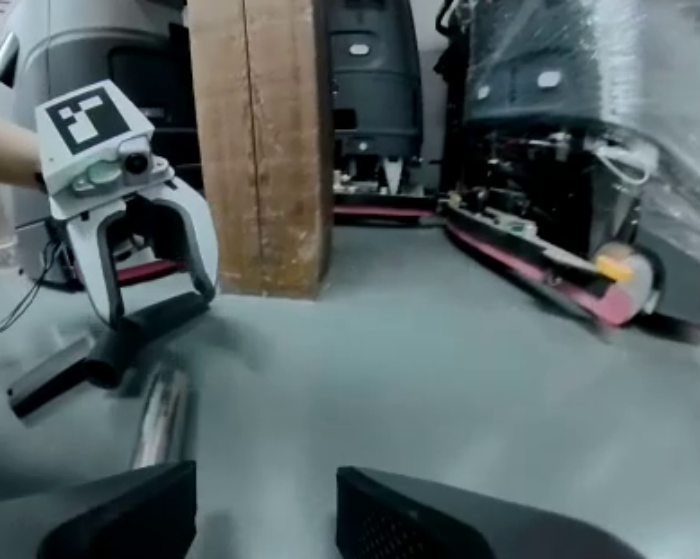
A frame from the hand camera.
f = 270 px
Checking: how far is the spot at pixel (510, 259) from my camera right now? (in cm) 53.9 centimetres
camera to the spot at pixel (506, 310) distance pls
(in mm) 435 millimetres
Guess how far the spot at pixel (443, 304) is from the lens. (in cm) 42.4 centimetres
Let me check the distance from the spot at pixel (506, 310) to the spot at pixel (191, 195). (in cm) 46.1 centimetres
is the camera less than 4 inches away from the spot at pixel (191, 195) No
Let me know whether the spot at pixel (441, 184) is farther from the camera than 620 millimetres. Yes
